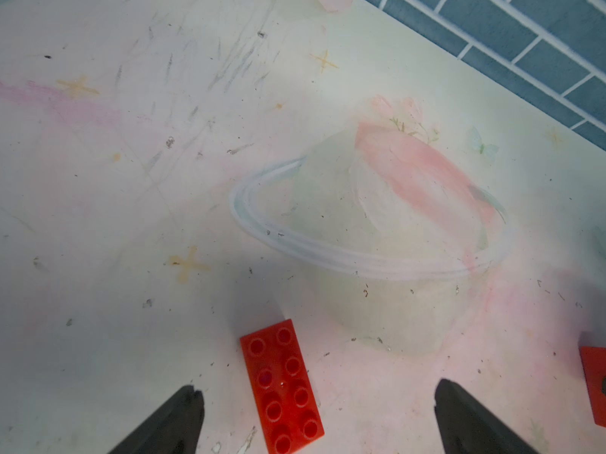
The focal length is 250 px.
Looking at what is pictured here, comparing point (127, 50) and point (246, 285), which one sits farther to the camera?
point (127, 50)

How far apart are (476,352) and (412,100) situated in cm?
23.8

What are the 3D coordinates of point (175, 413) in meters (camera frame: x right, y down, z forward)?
(-0.038, 0.053, 0.076)

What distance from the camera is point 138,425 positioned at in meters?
0.133

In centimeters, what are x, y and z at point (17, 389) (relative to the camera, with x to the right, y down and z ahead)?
(-13.9, 7.4, 12.8)

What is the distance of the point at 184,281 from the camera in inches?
6.37

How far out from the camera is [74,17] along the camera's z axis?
0.664 ft

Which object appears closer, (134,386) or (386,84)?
(134,386)

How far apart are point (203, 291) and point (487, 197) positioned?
0.923 ft

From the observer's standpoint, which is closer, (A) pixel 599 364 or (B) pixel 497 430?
(B) pixel 497 430

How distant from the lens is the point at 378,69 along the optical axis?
0.273 metres

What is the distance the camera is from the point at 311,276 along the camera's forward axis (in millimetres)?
183

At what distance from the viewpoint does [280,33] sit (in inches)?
9.91

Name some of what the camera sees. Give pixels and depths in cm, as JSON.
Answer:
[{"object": "red lego brick", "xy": [281, 386], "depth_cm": 13.9}]

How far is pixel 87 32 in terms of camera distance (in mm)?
201

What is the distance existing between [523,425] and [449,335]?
3.60 inches

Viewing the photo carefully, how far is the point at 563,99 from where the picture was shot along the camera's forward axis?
0.339 metres

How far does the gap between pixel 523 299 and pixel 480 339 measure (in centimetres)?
7.1
